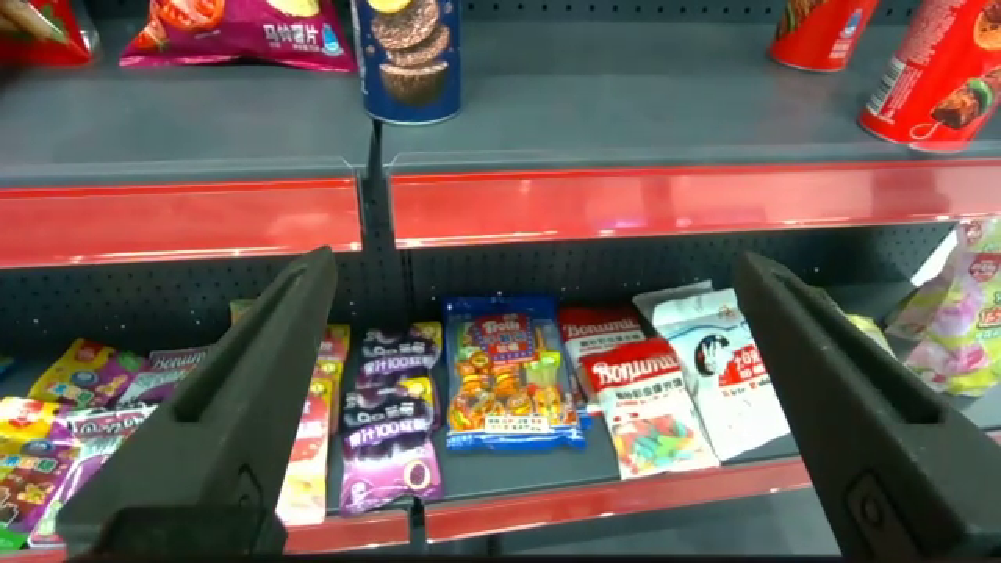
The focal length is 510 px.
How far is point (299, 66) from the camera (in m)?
0.39
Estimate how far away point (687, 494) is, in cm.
61.2
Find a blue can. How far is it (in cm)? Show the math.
Pixel: (404, 28)
Endpoints: (358, 61), (459, 61)
Apparent size = 459 - 358 = 101 px
Real size ≈ 6.1 cm
Depth = focal length * real size / apparent size = 510 * 6.1 / 101 = 30.8 cm
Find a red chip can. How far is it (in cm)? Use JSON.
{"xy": [932, 102], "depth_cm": 31.6}
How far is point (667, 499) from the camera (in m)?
0.61
